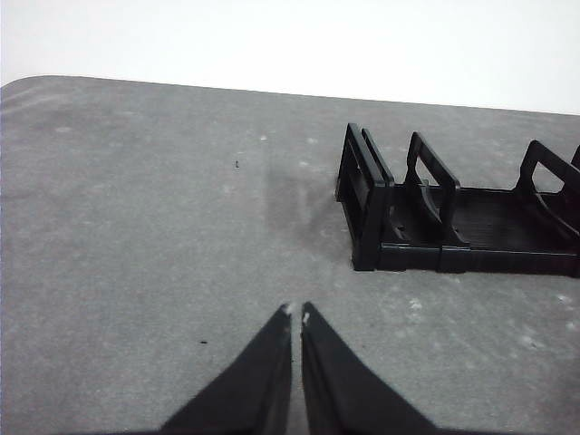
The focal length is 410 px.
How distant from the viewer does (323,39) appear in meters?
0.666

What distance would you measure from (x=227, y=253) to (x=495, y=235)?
0.245 m

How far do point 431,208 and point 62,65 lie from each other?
62.7cm

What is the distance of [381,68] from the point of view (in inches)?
27.44

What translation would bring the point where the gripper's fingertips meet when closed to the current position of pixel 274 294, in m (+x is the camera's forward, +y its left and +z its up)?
(0.172, 0.017, -0.025)

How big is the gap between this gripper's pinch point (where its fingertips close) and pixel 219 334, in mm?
153

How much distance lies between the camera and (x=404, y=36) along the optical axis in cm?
67.1

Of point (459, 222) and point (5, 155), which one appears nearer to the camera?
point (459, 222)

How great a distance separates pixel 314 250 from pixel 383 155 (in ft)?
0.763

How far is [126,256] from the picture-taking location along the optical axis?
31.5 centimetres

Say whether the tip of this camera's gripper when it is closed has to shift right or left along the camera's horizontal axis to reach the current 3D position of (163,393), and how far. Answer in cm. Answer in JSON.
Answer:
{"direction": "left", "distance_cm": 7.3}

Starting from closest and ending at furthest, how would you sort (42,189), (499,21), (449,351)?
(449,351) < (42,189) < (499,21)

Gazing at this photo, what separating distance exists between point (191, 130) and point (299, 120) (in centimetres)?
15.9

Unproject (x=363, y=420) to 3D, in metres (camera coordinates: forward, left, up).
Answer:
(0.069, -0.011, -0.034)

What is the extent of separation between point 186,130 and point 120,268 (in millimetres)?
276

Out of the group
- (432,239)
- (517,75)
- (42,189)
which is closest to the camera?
(432,239)

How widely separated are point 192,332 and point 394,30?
1.952 ft

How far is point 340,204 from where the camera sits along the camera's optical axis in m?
0.411

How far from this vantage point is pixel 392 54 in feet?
2.250

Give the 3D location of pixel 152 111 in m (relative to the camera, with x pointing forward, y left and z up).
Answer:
(0.576, 0.201, 0.148)

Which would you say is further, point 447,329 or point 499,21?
point 499,21

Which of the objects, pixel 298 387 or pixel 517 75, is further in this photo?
pixel 517 75

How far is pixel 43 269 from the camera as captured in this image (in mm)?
295

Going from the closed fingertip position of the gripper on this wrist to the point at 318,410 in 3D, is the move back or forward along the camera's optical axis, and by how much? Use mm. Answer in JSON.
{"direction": "back", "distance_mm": 31}

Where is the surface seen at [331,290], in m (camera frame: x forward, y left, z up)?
(0.305, -0.025, -0.054)

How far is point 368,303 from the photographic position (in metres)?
0.298

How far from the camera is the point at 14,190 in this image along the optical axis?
1.235ft
